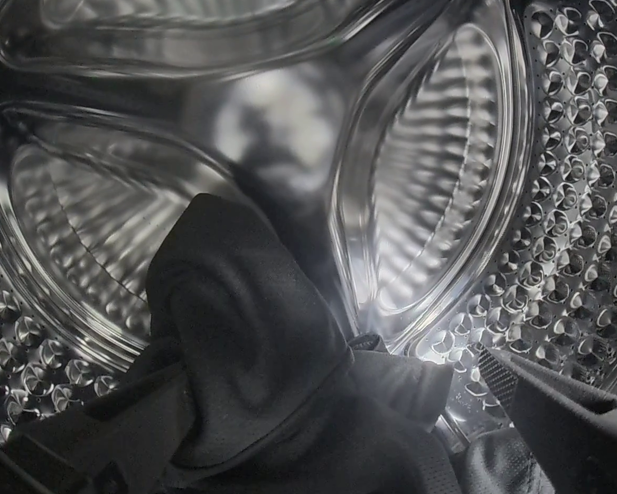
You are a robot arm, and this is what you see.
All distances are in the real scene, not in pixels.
Q: How far from the spot at (509, 315) is the spot at (490, 250)?
A: 2.9 inches.
Q: Which of these two is further from the camera: the spot at (476, 8), the spot at (509, 315)?
A: The spot at (509, 315).
Q: How far into the scene is the spot at (523, 10), counting from the camera?
A: 5.7 inches.
Q: Which of the spot at (547, 341) and the spot at (490, 250) is at the front, depth-wise?
A: The spot at (547, 341).
Q: Work out how far the spot at (356, 299) is from the camera's viewpoint.
A: 9.6 inches.
Q: In this picture, how far from the camera is the spot at (577, 210)?
A: 6.6 inches.
Q: Taking depth into account, what's the distance between the spot at (476, 8) and the spot at (523, 10)?
A: 2.0 inches.
